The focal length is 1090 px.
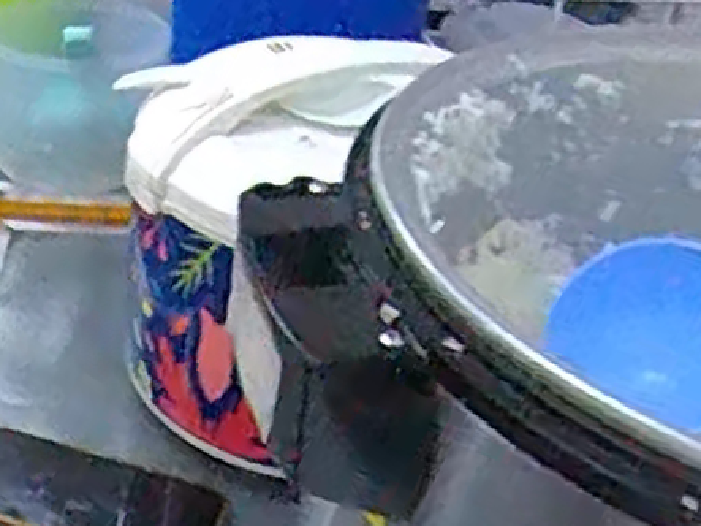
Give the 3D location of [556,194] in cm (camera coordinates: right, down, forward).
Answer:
(10.3, -3.5, 58.3)

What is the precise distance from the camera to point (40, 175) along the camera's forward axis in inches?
35.70

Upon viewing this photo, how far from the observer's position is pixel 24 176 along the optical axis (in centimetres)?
91.1

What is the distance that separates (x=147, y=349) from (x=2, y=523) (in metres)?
0.141

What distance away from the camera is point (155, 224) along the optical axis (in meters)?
0.637

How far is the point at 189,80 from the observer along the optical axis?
0.666m

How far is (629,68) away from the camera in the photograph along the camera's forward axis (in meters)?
0.558

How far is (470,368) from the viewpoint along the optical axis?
0.342m

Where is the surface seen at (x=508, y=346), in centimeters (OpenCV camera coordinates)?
(4.6, 2.5, 33.5)

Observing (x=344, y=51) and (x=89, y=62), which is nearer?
(x=344, y=51)

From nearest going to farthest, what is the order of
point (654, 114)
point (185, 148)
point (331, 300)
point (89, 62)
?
point (331, 300)
point (654, 114)
point (185, 148)
point (89, 62)

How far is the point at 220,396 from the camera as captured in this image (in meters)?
0.663

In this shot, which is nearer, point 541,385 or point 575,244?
point 541,385

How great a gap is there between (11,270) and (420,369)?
2.009ft

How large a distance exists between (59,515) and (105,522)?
0.029m

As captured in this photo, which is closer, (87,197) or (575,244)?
(575,244)

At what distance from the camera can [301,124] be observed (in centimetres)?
63.9

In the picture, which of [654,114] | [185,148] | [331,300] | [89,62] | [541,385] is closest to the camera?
[541,385]

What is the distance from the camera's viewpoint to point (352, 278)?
1.227ft

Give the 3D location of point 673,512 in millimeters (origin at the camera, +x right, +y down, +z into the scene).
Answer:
(84, 66, 306)

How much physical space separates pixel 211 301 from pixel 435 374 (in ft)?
1.001

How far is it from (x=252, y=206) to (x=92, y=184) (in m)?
0.533

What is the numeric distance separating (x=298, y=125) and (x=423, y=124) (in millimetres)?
181
